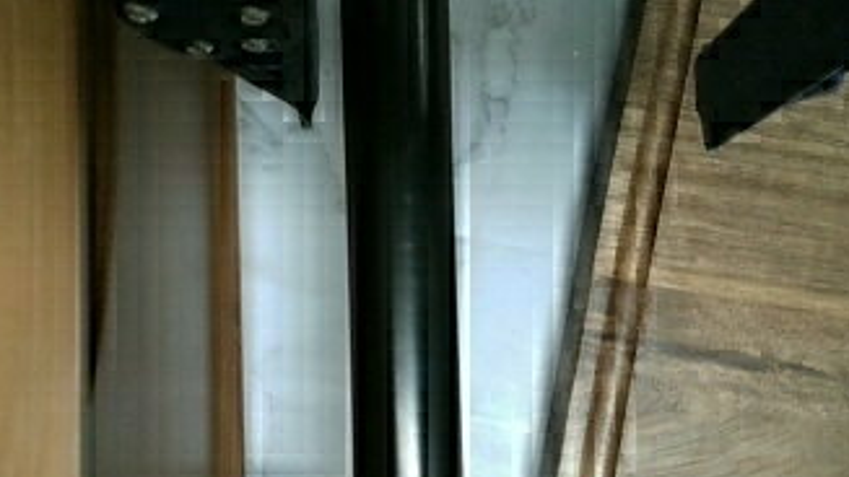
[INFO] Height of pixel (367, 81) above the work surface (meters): 0.079
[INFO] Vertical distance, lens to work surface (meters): 0.232
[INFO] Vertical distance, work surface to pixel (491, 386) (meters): 0.000
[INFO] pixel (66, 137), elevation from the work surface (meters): 0.126
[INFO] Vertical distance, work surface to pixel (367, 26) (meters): 0.080
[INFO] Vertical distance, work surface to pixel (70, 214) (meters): 0.125
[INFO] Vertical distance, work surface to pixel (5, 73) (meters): 0.126
